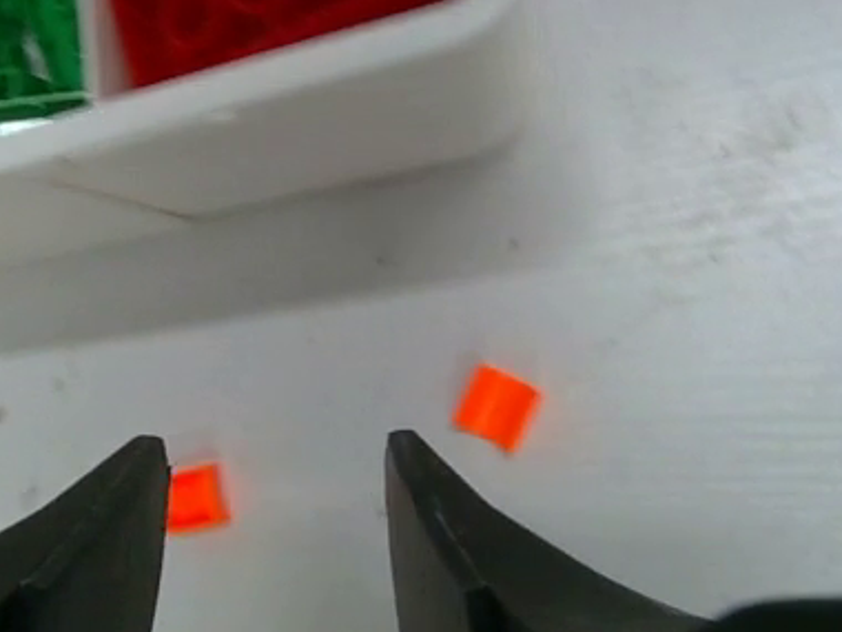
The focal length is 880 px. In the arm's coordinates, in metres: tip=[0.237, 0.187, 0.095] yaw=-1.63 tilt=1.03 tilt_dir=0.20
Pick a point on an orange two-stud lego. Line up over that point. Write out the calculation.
Orange two-stud lego: pixel (196, 493)
Going straight down, the gripper lands at: (405, 445)
Gap right in the picture ≈ -0.055 m
Gap up in the picture ≈ -0.011 m
Picture right, in the arm's axes = (cos(yaw), sin(yaw)) = (cos(-1.63), sin(-1.63)) = (-0.059, -0.998)
Picture up, in the arm's axes = (-sin(yaw), cos(yaw)) = (0.998, -0.059)
Move = gap right · picture right + gap up · picture up = -0.055 · (-0.059, -0.998) + (-0.011) · (0.998, -0.059) = (-0.008, 0.056) m
Goal = tip + move = (0.237, 0.187) + (-0.008, 0.056) = (0.229, 0.243) m
Length of the move = √((-0.008)² + 0.056²) = 0.057 m
Lined up before moving (within 0.02 m)? 0.057 ≥ 0.02, so no
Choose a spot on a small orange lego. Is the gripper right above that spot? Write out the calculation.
Small orange lego: pixel (501, 404)
Going straight down, the gripper lands at: (405, 445)
Gap right in the picture ≈ 0.024 m
Gap up in the picture ≈ 0.009 m
Picture right, in the arm's axes = (cos(yaw), sin(yaw)) = (cos(-1.63), sin(-1.63)) = (-0.059, -0.998)
Picture up, in the arm's axes = (-sin(yaw), cos(yaw)) = (0.998, -0.059)
Move = gap right · picture right + gap up · picture up = 0.024 · (-0.059, -0.998) + 0.009 · (0.998, -0.059) = (0.008, -0.024) m
Goal = tip + move = (0.237, 0.187) + (0.008, -0.024) = (0.245, 0.163) m
Length of the move = √(0.008² + (-0.024)²) = 0.025 m
Lined up (within 0.02 m)? 0.025 ≥ 0.02, so no
